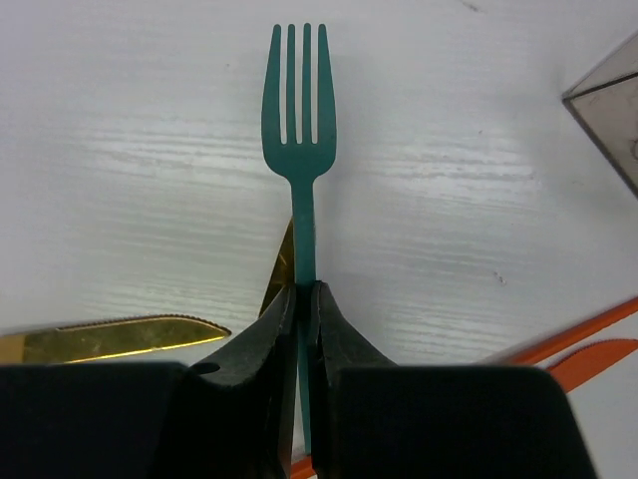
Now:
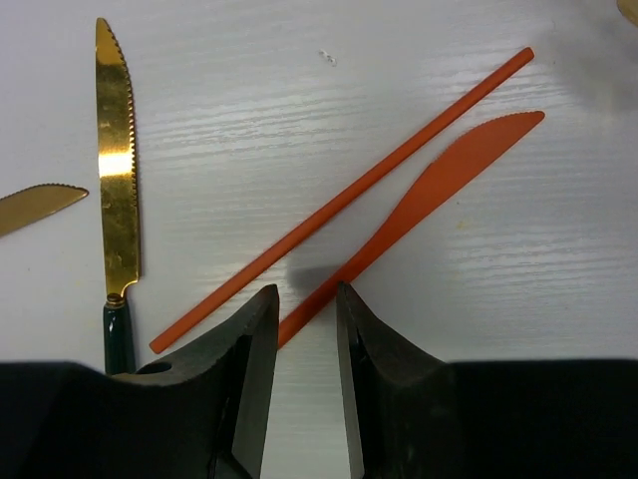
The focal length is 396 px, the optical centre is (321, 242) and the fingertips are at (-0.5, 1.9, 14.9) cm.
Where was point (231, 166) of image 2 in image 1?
[390, 342]
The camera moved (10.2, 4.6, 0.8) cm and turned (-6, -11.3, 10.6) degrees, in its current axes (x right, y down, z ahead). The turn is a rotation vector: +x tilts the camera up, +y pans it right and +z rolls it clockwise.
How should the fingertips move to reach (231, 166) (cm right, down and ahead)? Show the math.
Same point in image 1: (390, 342)
Lens distortion: small
Corrected for the turn = (390, 342) rotated by (6, 11.3, -10.6) degrees = (486, 281)
Disparity in x = 486 − 231 = 255 px
Pixels from centre = 486 − 321 = 165 px
Depth = (focal length × move right − pixels from centre × move ahead) / disparity = (396 × 10.2 − 165 × 0.8) / 255 = (4039.2 − 132) / 255 = 3907.2 / 255 = 15.3 cm
Right of the camera = (x − centre x) × depth / focal length = (231 − 321) × 15.3 / 396 = -3.5 cm
Down from the camera = (y − centre y) × depth / focal length = (166 − 242) × 15.3 / 396 = -2.9 cm
From the fingertips = (right, down, depth) − fingertips = (-3.5, -2.9, 15.3) − (-0.5, 1.9, 14.9) = (-3.0, -4.8, 0.4) cm
Between the fingers? no
